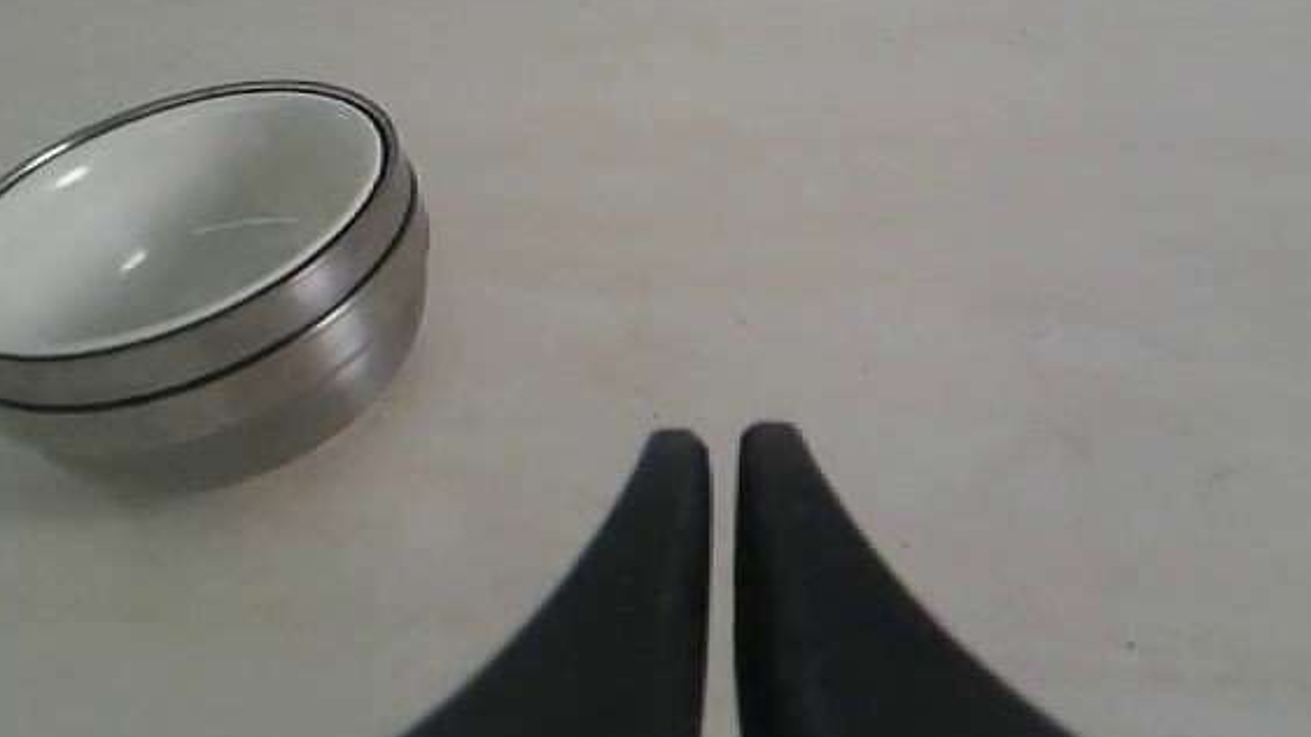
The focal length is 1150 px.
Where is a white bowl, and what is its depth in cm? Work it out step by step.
Location: (183, 218)
Edges: (205, 89), (205, 488)
Apparent span = 488 - 89 = 399 px
Real span ≈ 13.8 cm
Distance = focal length × real span / apparent span = 1150 × 13.8 / 399 = 39.8 cm
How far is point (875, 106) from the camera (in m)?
0.503
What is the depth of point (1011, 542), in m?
0.313
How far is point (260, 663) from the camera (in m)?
0.310
